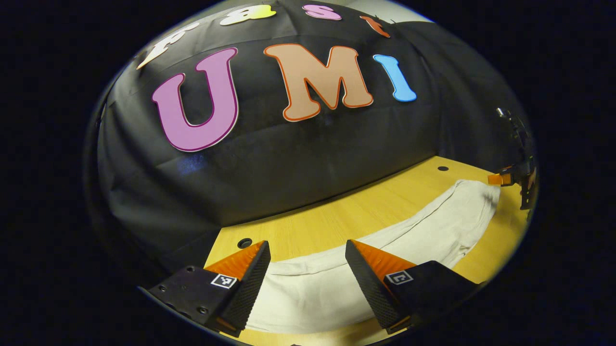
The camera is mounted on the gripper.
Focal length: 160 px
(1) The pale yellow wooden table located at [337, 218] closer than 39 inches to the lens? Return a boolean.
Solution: True
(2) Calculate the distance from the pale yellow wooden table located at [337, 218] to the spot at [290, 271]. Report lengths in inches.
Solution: 9.1
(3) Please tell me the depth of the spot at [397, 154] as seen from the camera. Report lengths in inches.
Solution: 21.1
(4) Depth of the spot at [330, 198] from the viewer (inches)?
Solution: 22.1
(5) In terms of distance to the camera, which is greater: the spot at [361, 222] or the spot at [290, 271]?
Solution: spot at [361, 222]
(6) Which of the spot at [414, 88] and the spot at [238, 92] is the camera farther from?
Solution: spot at [414, 88]
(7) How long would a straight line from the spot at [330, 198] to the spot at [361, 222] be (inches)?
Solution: 7.3
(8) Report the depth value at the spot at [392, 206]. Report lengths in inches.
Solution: 16.4
